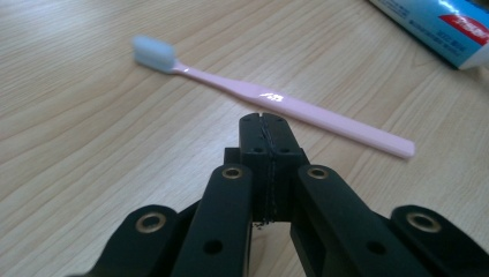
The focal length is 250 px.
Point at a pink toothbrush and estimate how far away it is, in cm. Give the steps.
Position in the image: (271, 100)
Edges: (132, 46), (411, 156)
Apparent span = sqrt((411 - 132)^2 + (156 - 46)^2) = 300 px
True span: about 18.9 cm
Distance = focal length * true span / apparent span = 250 * 18.9 / 300 = 15.8 cm
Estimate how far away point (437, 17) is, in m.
0.195
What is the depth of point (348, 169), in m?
0.152
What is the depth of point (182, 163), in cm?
13.8
